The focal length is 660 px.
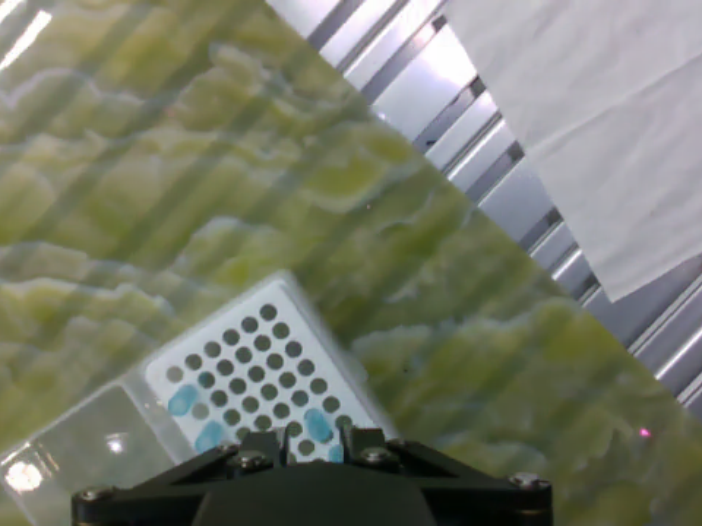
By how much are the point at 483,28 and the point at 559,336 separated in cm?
17.1

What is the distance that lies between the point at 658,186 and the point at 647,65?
0.212 feet

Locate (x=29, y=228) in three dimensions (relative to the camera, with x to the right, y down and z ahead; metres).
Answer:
(-0.173, -0.019, 0.351)

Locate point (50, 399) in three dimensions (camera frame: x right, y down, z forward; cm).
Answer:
(-16.5, 7.5, 35.8)

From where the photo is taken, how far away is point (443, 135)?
1.172 feet

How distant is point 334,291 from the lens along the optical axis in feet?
1.181

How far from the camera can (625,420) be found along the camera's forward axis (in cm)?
37.1

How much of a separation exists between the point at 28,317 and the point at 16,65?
0.444ft

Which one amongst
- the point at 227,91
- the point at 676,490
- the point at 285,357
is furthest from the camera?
the point at 676,490

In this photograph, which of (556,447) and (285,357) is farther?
(556,447)

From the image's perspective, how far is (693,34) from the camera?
14.10 inches

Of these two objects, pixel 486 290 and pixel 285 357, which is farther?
pixel 486 290

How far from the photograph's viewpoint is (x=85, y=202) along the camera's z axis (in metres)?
0.351

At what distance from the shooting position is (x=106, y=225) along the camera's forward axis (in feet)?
1.156

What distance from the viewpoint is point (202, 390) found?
30.4 cm

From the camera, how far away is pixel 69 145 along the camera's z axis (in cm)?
34.8

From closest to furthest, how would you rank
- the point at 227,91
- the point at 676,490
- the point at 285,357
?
the point at 285,357 → the point at 227,91 → the point at 676,490

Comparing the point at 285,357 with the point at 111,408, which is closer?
the point at 285,357

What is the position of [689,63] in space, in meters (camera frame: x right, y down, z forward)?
(0.180, -0.106, 0.359)

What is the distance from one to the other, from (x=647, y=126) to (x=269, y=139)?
20.2cm

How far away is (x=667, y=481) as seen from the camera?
1.229 ft

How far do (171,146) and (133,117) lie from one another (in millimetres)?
25

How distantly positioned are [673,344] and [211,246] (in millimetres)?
258
